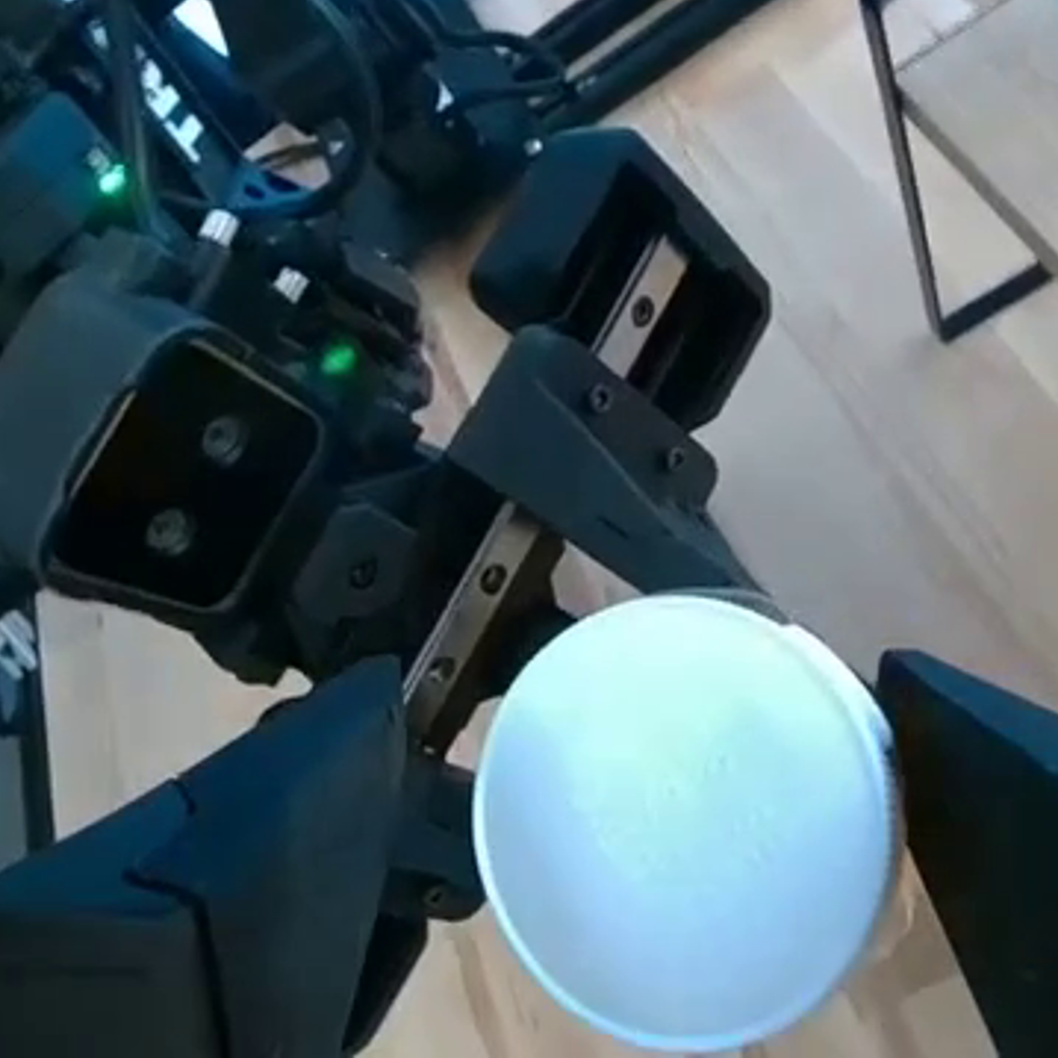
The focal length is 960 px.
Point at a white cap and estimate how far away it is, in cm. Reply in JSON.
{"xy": [682, 811], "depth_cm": 9.7}
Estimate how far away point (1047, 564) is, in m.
0.353
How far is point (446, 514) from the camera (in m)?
0.175
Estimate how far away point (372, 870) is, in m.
0.094
